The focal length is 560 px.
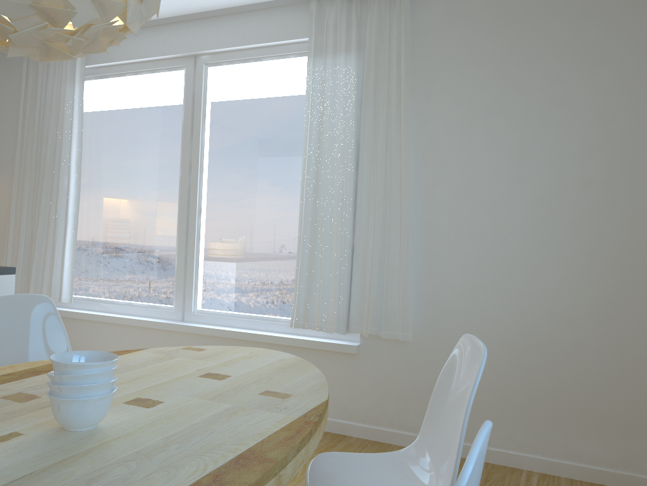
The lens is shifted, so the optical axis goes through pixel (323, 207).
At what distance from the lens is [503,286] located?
304 centimetres

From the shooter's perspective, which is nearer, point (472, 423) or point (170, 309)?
point (472, 423)

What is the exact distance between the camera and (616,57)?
2.88 meters

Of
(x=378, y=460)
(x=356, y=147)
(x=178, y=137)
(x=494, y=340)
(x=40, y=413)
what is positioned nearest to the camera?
(x=40, y=413)

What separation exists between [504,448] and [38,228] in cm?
365

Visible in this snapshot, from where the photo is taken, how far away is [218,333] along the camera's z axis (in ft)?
12.2

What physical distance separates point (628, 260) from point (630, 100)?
31.8 inches

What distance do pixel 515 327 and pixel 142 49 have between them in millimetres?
3242

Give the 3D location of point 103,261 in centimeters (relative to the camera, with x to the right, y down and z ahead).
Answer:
(-172, 42, 436)

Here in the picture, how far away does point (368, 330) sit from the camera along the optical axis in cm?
320

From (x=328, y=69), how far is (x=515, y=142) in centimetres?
121

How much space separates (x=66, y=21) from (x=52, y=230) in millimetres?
3499

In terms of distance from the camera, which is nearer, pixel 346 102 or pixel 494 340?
pixel 494 340

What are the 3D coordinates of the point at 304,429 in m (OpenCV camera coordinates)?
(-0.05, 0.52, 1.32)

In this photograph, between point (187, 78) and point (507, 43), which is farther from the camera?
point (187, 78)

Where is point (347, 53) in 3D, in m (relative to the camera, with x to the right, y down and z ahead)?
(0.15, -0.95, 3.44)

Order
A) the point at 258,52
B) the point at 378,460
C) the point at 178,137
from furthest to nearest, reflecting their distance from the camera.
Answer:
the point at 178,137 > the point at 258,52 > the point at 378,460

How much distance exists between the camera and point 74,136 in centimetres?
436

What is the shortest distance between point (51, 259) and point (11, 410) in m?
3.21

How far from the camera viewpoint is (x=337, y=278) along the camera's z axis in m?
3.29

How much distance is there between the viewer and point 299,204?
3.55m

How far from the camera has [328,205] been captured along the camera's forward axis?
3391 millimetres

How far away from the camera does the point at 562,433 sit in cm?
288
